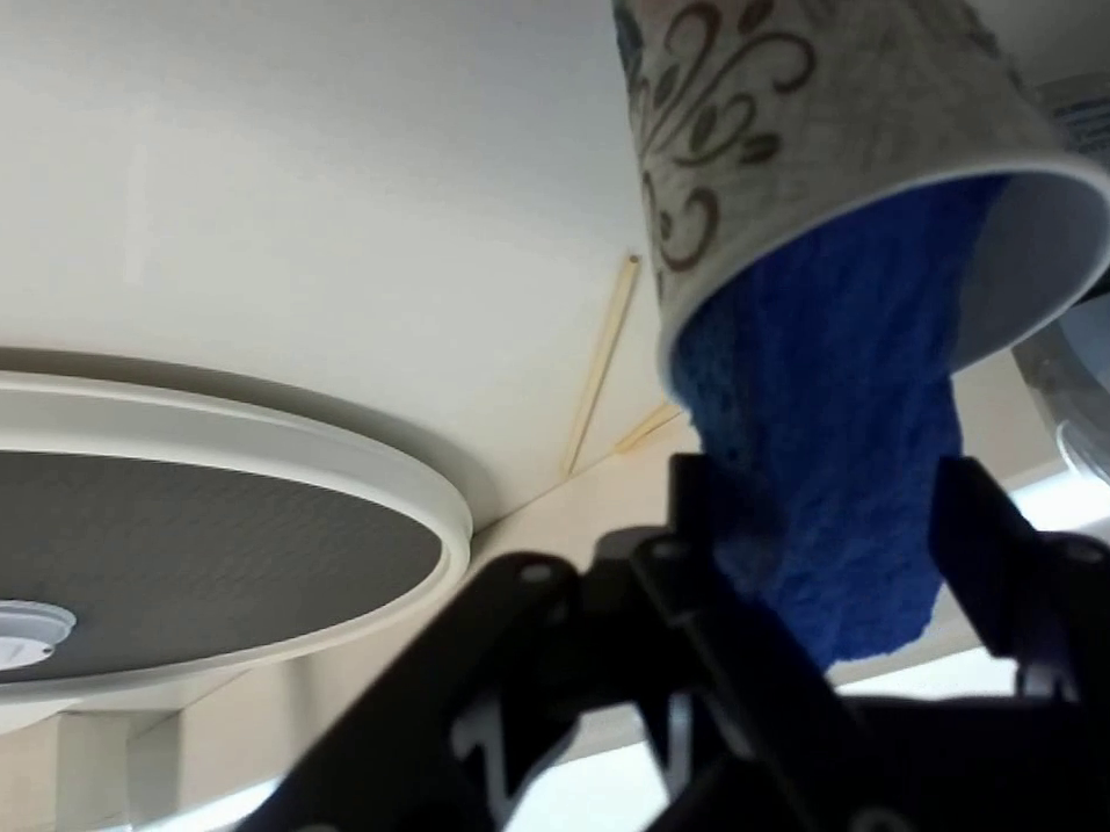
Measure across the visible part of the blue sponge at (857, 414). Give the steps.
True span ≈ 5.6 cm
Endpoints: (674, 385), (958, 430)
Span in pixels = sqrt((958 - 674)^2 + (430 - 385)^2) = 288 px
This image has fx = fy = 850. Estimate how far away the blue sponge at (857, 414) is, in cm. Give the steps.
Depth = focal length * true span / span in pixels = 850 * 5.6 / 288 = 16.5 cm
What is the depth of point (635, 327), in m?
0.375
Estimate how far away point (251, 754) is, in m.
0.795
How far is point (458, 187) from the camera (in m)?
0.273
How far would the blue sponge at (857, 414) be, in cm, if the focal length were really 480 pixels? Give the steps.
Depth = focal length * true span / span in pixels = 480 * 5.6 / 288 = 9.3 cm
